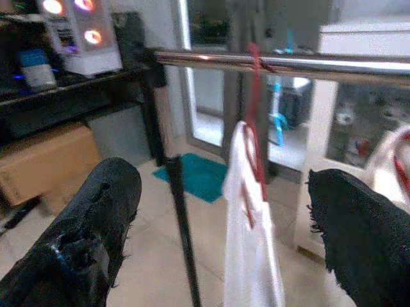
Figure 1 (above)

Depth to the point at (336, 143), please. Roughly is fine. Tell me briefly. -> I'd say 0.82 meters.
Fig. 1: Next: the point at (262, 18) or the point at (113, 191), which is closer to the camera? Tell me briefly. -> The point at (113, 191), by the look of it.
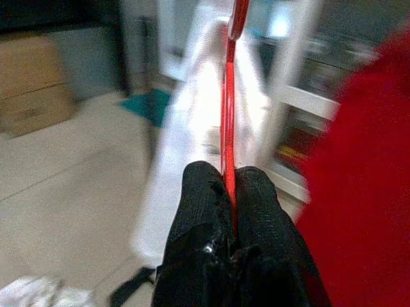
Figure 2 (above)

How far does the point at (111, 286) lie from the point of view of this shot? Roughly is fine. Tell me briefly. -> It's roughly 0.81 meters from the lens.
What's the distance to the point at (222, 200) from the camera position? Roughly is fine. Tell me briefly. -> Roughly 0.07 meters.
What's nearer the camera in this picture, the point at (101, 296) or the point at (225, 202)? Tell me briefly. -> Looks like the point at (225, 202).
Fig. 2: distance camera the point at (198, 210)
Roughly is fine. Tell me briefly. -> The depth is 0.07 meters.
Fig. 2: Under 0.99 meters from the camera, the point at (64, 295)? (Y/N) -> Y.
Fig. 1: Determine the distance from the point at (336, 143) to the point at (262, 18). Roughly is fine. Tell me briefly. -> The distance is about 0.64 meters.
